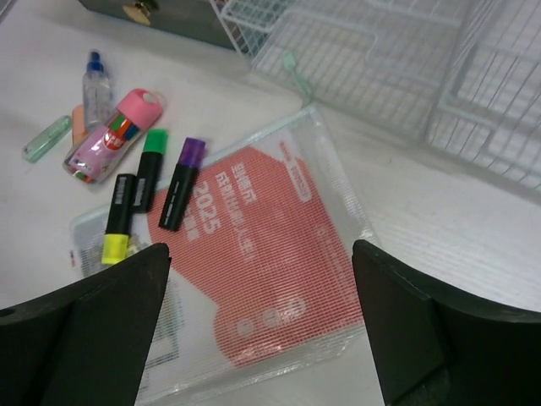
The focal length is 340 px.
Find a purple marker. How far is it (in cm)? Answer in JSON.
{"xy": [187, 169], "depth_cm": 36.4}
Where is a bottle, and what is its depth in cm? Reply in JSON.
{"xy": [96, 86], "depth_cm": 43.9}
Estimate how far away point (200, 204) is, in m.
0.368
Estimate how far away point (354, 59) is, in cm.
36.5
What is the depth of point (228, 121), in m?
0.390
